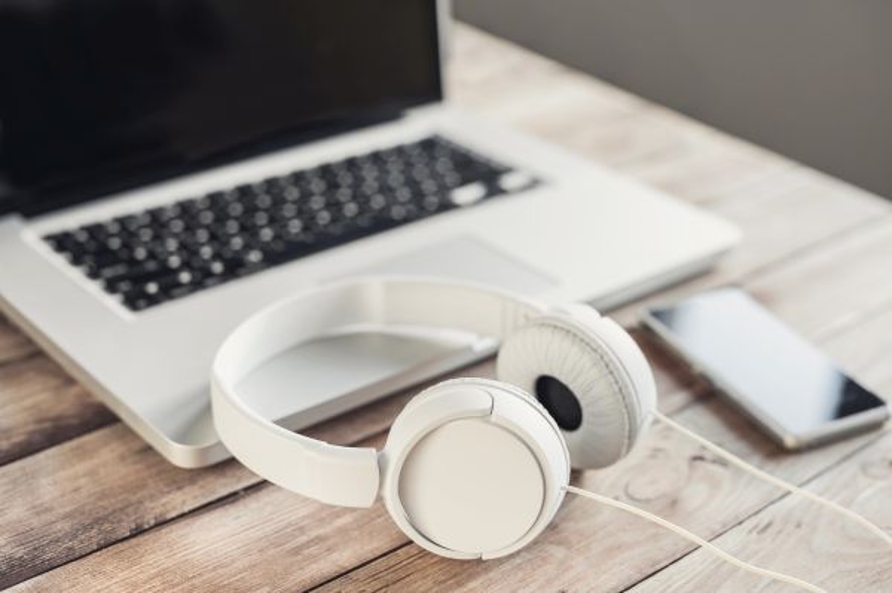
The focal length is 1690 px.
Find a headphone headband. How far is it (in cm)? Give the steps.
Pixel: (321, 320)
Edges: (229, 448), (470, 284)
Size in pixels = √((470 − 229)² + (448 − 284)²) = 292 px
Physical size ≈ 12.1 cm
Depth = focal length × physical size ÷ size in pixels = 1690 × 12.1 ÷ 292 = 70.0 cm
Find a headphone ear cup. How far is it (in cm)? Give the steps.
Pixel: (583, 381)
Edges: (532, 321), (634, 443)
Size in pixels = √((634 − 532)² + (443 − 321)²) = 159 px
Physical size ≈ 6.1 cm
Depth = focal length × physical size ÷ size in pixels = 1690 × 6.1 ÷ 159 = 64.8 cm
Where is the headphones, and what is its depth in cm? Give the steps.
Pixel: (452, 424)
Edges: (214, 403), (648, 418)
Size in pixels = √((648 − 214)² + (418 − 403)²) = 434 px
Physical size ≈ 16.1 cm
Depth = focal length × physical size ÷ size in pixels = 1690 × 16.1 ÷ 434 = 62.7 cm
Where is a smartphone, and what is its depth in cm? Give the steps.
Pixel: (767, 367)
Edges: (654, 308), (871, 427)
Size in pixels = √((871 − 654)² + (427 − 308)²) = 247 px
Physical size ≈ 10.8 cm
Depth = focal length × physical size ÷ size in pixels = 1690 × 10.8 ÷ 247 = 73.9 cm
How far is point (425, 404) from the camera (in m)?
0.60
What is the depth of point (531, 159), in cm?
91.2
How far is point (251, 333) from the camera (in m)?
0.69
